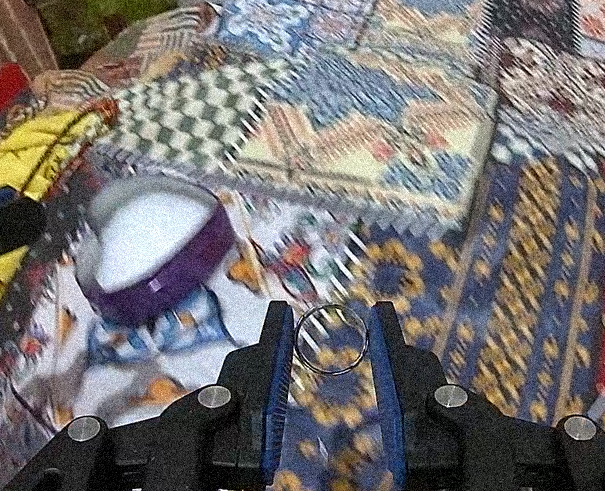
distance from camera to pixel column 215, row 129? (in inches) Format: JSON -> {"estimate_in": 12.9}
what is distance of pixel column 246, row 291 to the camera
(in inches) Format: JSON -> {"estimate_in": 9.7}
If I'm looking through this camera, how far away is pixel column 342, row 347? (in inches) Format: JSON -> {"estimate_in": 8.5}
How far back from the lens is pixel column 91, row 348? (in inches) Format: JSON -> {"estimate_in": 8.8}
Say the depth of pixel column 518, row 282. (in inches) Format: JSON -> {"estimate_in": 8.4}
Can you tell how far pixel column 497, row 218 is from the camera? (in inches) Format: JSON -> {"estimate_in": 9.0}
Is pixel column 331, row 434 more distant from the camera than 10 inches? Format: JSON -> {"estimate": false}
